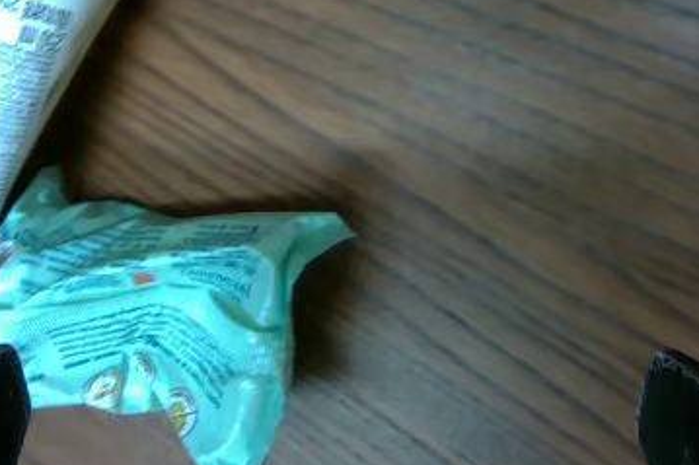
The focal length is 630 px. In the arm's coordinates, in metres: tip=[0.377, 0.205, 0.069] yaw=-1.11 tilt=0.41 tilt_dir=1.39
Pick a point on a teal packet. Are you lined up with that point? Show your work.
Teal packet: pixel (131, 296)
Where the gripper would land: (428, 231)
Gap right in the image ≈ -0.071 m
Gap up in the image ≈ -0.016 m
Image right, in the arm's axes = (cos(yaw), sin(yaw)) = (cos(-1.11), sin(-1.11)) = (0.445, -0.896)
Image up, in the arm's axes = (-sin(yaw), cos(yaw)) = (0.896, 0.445)
Move = gap right × image right + gap up × image up = -0.071 × (0.445, -0.896) + (-0.016) × (0.896, 0.445) = (-0.046, 0.056) m
New position = tip + move = (0.377, 0.205) + (-0.046, 0.056) = (0.331, 0.261) m
Length of the move = √((-0.046)² + 0.056²) = 0.072 m
Lined up (within 0.02 m)? 0.072 ≥ 0.02, so no
